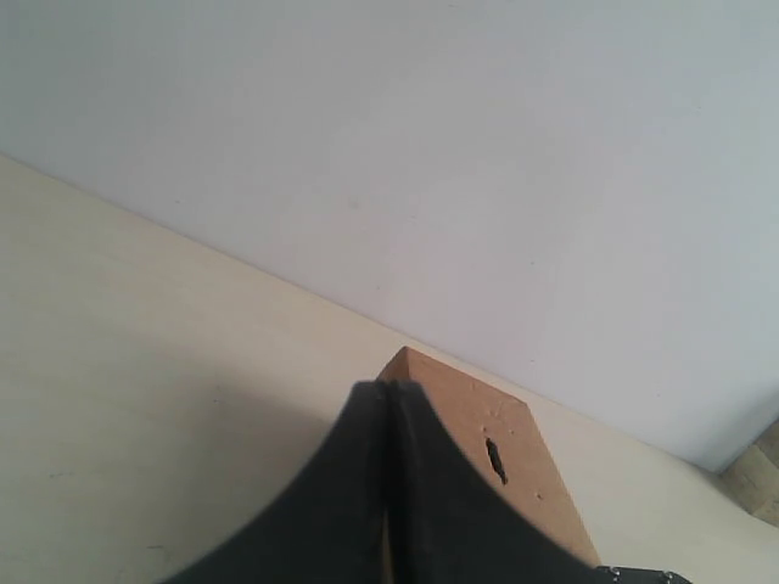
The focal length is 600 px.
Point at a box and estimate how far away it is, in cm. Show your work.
Location: (536, 488)
Edges: (406, 346), (577, 512)
Span in pixels = √((577 - 406)² + (512 - 346)²) = 238 px
Actual span ≈ 17.5 cm
Distance from the camera = focal length · actual span / span in pixels = 600 · 17.5 / 238 = 44.1 cm
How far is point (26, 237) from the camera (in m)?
0.524
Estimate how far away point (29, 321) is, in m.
0.446
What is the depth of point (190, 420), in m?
0.450
